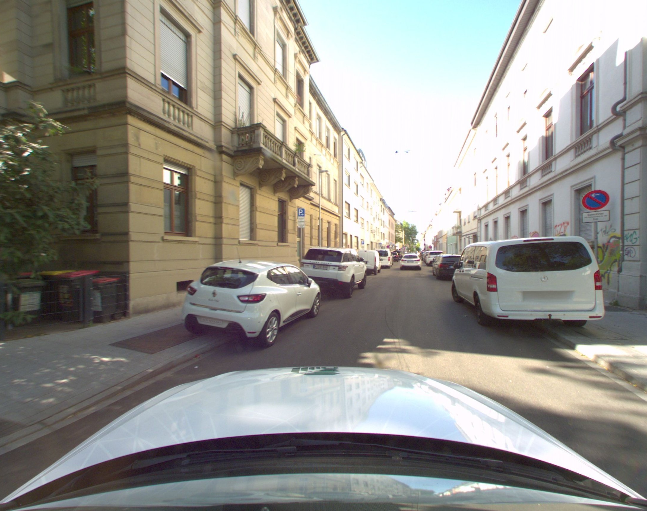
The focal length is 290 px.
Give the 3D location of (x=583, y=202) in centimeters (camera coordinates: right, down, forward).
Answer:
(771, -155, 894)

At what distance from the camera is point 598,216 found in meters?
8.69

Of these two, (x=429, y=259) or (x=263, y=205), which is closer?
(x=263, y=205)

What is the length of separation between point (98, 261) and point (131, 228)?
4.07ft

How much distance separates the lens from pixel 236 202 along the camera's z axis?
9.94 metres

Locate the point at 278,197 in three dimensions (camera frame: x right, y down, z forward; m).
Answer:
(-2.13, -2.64, 13.30)

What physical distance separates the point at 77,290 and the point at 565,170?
50.5 ft

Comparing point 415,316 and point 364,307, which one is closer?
point 415,316

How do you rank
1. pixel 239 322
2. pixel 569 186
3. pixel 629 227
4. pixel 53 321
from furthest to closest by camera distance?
pixel 569 186 → pixel 629 227 → pixel 53 321 → pixel 239 322

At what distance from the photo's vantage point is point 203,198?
8817 mm

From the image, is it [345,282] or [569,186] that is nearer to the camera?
[345,282]

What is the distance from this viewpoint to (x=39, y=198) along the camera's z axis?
539 cm

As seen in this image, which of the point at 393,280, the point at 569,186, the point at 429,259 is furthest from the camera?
the point at 429,259

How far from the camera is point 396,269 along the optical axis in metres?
27.0

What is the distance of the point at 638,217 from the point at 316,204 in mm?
15206

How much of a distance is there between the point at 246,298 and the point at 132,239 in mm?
3790

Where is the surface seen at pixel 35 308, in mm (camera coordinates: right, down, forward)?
(-5933, 1081, 5644)

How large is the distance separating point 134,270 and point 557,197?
48.7 feet

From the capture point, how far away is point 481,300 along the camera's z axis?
6257mm

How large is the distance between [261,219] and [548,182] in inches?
474

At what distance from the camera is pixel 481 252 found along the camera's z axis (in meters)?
6.46

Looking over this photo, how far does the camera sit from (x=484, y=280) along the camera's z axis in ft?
19.9

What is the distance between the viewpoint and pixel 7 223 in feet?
13.9
